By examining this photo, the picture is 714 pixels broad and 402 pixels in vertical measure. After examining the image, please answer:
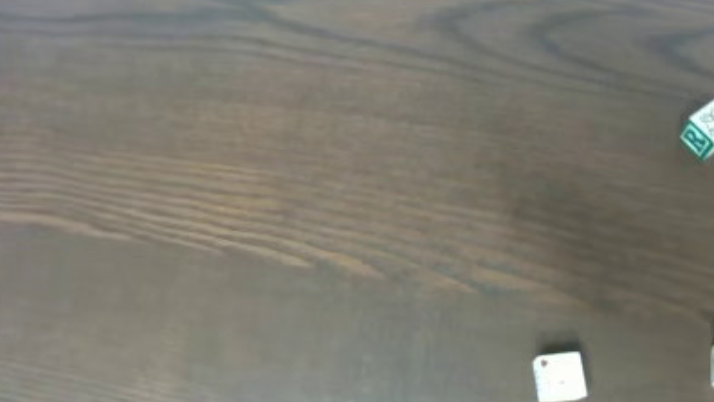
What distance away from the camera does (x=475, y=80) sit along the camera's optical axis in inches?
20.62

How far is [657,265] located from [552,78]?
0.188 m

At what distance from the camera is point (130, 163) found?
0.554 m

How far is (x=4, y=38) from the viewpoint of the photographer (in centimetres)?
64.6

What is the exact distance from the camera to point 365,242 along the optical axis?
1.575 ft

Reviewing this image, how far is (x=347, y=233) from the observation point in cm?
48.6

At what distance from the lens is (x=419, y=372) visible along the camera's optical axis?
429 mm

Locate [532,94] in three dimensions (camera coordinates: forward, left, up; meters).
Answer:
(0.507, -0.154, 0.093)

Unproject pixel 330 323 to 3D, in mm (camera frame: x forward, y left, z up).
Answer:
(457, 19, -96)

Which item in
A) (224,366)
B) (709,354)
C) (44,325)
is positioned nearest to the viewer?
(709,354)

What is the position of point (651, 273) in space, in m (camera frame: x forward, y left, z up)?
(0.424, -0.226, -0.055)

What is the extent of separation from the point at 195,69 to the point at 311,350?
29.7 cm

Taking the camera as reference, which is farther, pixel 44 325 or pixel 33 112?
pixel 33 112

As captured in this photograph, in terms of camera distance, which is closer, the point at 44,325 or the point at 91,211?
the point at 44,325

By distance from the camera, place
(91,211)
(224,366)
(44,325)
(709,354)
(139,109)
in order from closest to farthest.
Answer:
(709,354)
(224,366)
(44,325)
(91,211)
(139,109)

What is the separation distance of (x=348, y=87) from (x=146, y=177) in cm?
19.6

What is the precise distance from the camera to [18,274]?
1.732ft

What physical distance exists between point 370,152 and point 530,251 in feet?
0.530

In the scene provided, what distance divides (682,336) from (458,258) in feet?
0.580

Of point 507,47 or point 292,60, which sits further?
point 292,60

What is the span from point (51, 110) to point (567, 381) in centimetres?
52.4

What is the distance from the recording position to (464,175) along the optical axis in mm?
488

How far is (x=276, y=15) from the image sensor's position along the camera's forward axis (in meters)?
0.594
